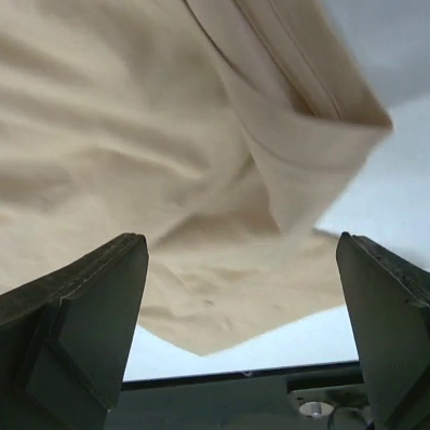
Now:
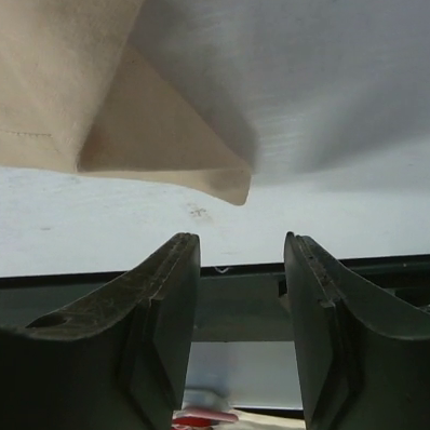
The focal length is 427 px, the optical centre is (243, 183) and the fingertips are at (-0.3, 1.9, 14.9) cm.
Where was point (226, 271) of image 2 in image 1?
[250, 375]
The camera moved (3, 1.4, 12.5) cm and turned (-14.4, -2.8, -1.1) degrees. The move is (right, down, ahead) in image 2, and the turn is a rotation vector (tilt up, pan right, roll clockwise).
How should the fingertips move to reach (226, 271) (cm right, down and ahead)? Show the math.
In image 1: (250, 375)
Lens distortion: small
With the camera's turn undone = (250, 375) rotated by (14.4, 2.8, 1.1) degrees = (267, 257)
Parallax in x = 267 − 226 = 41 px
Pixels from centre = 267 − 243 = 24 px
Depth = (focal length × move right − pixels from centre × move ahead) ÷ parallax = (427 × 3 − 24 × 12.5) ÷ 41 = (1281 − 300) ÷ 41 = 981 ÷ 41 = 23.9 cm
Right of the camera = (x − centre x) × depth ÷ focal length = (226 − 243) × 23.9 ÷ 427 = -1.0 cm
Down from the camera = (y − centre y) × depth ÷ focal length = (271 − 183) × 23.9 ÷ 427 = 4.9 cm
From the fingertips = (right, down, depth) − fingertips = (-1.0, 4.9, 23.9) − (-0.3, 1.9, 14.9) = (-0.7, 3.0, 9.0) cm
Would the fingertips close on that exact spot? no
